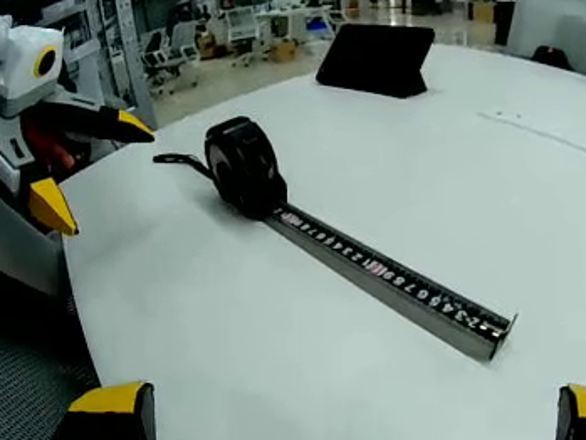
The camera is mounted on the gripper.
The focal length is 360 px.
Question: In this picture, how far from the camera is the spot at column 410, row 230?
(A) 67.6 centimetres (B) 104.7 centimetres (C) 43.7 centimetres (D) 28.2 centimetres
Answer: D

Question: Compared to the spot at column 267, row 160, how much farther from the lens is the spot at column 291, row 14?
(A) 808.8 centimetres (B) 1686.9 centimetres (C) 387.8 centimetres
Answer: C

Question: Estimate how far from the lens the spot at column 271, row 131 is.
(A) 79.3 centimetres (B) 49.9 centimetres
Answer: B

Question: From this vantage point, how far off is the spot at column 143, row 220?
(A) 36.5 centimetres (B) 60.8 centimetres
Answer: A

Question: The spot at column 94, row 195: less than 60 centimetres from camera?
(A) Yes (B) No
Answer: A

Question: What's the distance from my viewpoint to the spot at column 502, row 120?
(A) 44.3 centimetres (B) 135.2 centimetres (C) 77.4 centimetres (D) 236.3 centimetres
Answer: A

